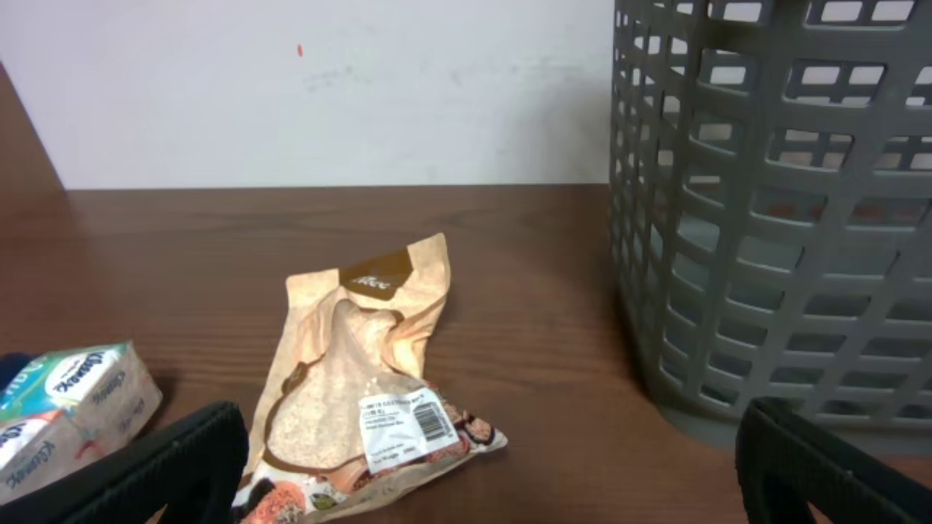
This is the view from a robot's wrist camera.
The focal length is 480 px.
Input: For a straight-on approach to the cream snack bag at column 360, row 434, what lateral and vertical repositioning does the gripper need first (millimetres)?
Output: 59 mm to the left and 125 mm down
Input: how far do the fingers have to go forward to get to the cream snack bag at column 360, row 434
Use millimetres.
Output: roughly 118 mm
